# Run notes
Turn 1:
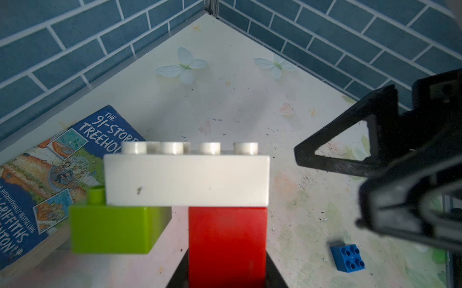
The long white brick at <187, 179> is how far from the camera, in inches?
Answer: 2.6 in.
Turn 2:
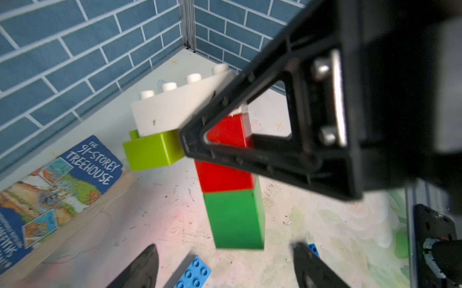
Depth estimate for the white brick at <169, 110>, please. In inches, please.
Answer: 3.9 in.
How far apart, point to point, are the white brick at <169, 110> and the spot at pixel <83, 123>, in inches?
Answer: 15.4 in.
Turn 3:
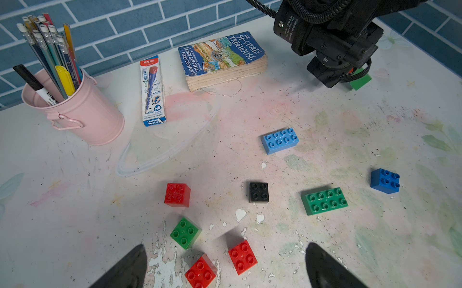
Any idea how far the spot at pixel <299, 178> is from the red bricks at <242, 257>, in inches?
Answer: 6.6 in.
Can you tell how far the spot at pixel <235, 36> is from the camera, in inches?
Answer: 17.0 in.
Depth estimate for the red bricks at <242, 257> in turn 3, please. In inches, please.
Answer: 9.1 in.
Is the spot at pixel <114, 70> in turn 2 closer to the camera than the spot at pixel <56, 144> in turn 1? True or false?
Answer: False.
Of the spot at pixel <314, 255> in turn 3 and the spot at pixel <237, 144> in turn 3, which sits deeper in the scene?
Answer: The spot at pixel <237, 144> in turn 3.
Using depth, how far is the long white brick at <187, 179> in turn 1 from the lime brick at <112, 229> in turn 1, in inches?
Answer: 1.4 in.
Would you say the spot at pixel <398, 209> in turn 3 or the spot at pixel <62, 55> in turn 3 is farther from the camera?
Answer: The spot at pixel <398, 209> in turn 3.
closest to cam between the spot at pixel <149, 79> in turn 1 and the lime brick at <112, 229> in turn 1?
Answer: The lime brick at <112, 229> in turn 1.
